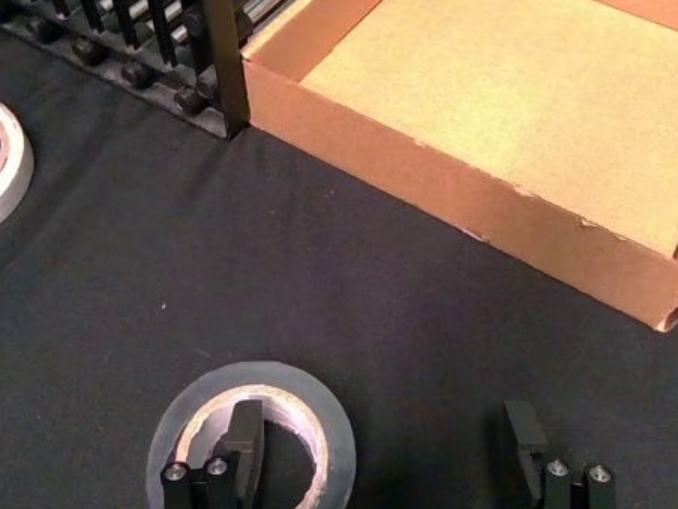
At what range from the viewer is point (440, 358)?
21.0 centimetres

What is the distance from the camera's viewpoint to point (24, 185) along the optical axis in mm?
248

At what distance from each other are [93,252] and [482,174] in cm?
15.2

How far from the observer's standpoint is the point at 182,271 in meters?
0.229

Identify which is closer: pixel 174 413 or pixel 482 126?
pixel 174 413

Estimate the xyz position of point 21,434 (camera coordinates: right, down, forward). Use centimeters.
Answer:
(-10.2, 5.8, 19.4)

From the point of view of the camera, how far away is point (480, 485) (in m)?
0.186

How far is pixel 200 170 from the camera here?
0.257 m

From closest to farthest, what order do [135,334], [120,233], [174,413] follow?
[174,413] → [135,334] → [120,233]

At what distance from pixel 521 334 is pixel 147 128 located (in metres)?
0.185

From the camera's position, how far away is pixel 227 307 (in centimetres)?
22.0

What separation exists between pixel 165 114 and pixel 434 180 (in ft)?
0.432

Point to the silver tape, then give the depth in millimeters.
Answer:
[330,421], 185 millimeters

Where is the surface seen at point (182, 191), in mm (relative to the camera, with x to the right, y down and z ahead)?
(-66, -27, 251)

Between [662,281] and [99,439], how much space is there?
19.5cm

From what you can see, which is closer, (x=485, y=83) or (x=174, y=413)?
(x=174, y=413)

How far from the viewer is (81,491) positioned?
184mm

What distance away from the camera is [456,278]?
0.749 ft
